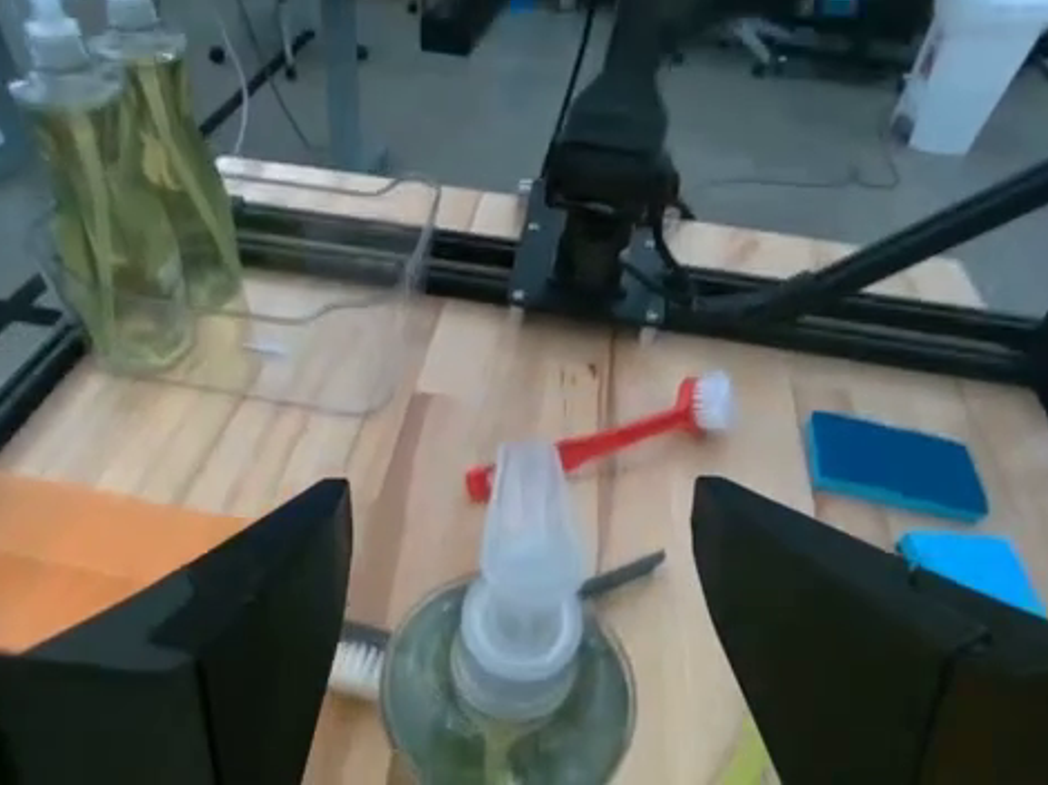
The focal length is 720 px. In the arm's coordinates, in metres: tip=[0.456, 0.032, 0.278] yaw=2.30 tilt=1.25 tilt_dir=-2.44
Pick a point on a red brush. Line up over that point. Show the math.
Red brush: pixel (703, 409)
Where the gripper would land: (492, 735)
Offset right in the image ~ 0.166 m
Offset up in the image ~ 0.300 m
Image right, in the arm's axes = (cos(yaw), sin(yaw)) = (cos(2.30), sin(2.30)) = (-0.666, 0.746)
Image up, in the arm's axes = (-sin(yaw), cos(yaw)) = (-0.746, -0.666)
Move = offset right * image right + offset up * image up = 0.166 * (-0.666, 0.746) + 0.300 * (-0.746, -0.666) = (-0.334, -0.076) m
New position = tip + move = (0.456, 0.032) + (-0.334, -0.076) = (0.122, -0.044) m
Length of the move = sqrt((-0.334)**2 + (-0.076)**2) = 0.343 m
Lined up before the move (within 0.02 m)? 0.343 >= 0.02, so no
